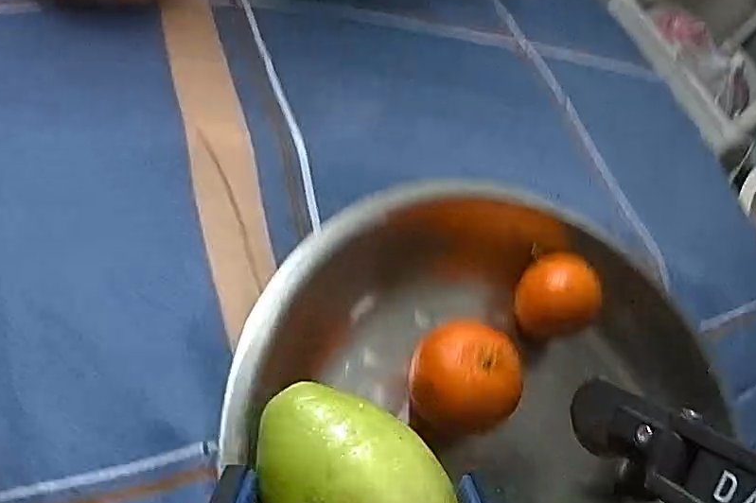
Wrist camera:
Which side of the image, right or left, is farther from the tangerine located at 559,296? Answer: left
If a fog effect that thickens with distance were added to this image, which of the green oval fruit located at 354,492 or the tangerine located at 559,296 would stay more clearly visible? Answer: the green oval fruit
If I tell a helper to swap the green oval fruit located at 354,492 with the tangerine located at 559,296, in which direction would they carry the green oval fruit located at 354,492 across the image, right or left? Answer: right
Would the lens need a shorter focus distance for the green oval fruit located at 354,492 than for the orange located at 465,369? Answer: yes
